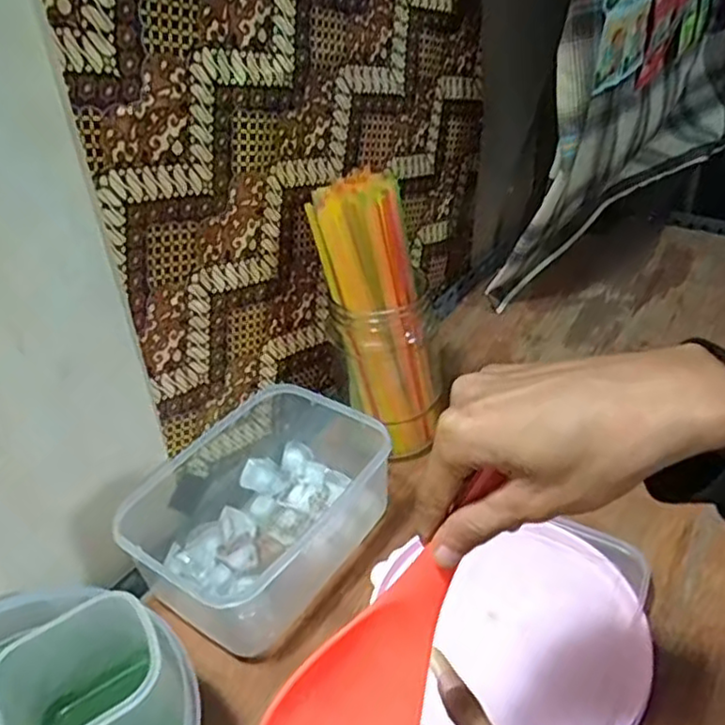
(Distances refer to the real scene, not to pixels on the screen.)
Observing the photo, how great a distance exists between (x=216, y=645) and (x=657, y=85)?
0.833m

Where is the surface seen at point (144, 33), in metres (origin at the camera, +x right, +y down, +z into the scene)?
(-0.133, -0.201, 0.417)

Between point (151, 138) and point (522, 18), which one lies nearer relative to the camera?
point (151, 138)

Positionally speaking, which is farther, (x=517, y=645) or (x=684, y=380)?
(x=517, y=645)

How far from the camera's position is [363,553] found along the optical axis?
1.798 ft

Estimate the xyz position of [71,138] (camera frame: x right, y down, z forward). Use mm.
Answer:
(-169, -130, 398)

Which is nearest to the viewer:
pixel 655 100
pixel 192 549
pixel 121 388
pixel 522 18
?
pixel 121 388

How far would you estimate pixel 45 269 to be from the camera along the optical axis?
0.417 m

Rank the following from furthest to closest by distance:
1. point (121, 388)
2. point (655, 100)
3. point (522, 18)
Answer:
point (655, 100)
point (522, 18)
point (121, 388)

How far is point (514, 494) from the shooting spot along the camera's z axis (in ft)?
0.883

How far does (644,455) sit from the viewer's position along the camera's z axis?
9.75 inches

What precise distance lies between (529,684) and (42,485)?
34.8cm

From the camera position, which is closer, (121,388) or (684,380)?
(684,380)

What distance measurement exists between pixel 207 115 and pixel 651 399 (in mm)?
359

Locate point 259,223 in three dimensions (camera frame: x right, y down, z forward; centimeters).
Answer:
(-8.2, -11.1, 54.6)

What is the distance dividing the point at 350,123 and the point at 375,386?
0.753 ft

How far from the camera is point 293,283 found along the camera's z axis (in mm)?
606

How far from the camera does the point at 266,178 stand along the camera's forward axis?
53.5 cm

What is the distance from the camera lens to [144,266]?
0.470 m

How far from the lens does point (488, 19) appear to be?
717 millimetres

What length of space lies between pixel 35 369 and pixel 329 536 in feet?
0.845

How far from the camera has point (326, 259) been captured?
551mm

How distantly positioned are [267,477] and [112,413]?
156 millimetres
